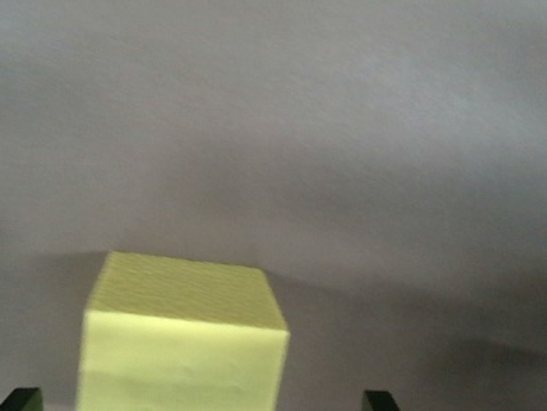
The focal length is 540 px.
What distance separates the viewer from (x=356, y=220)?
22.3 centimetres

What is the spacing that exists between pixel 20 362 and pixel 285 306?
11.1 cm

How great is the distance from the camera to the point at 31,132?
0.20 meters

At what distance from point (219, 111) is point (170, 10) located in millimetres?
40

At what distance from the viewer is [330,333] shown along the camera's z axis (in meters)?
0.23

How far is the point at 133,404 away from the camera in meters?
0.16

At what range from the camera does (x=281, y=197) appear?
21.6cm

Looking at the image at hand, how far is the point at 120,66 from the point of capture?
0.644ft

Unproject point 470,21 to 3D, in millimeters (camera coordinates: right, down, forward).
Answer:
(75, -70, 213)

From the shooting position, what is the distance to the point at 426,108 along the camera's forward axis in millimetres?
218

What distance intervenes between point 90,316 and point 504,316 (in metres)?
0.18

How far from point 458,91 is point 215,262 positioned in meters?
0.12

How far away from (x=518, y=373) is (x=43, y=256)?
0.699 ft

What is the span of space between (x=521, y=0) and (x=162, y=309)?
0.18 m

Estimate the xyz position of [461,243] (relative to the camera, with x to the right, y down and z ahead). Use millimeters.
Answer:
(78, 16, 232)

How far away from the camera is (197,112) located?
0.670 ft

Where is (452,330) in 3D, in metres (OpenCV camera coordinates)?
(0.078, 0.055, 0.240)

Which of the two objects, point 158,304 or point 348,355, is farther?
point 348,355

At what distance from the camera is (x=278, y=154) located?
213 mm

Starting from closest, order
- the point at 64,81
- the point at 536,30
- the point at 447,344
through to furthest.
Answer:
the point at 64,81
the point at 536,30
the point at 447,344

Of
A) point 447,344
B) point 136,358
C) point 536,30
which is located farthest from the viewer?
point 447,344

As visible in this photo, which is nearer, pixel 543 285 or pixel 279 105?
pixel 279 105

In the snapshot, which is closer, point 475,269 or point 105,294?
point 105,294
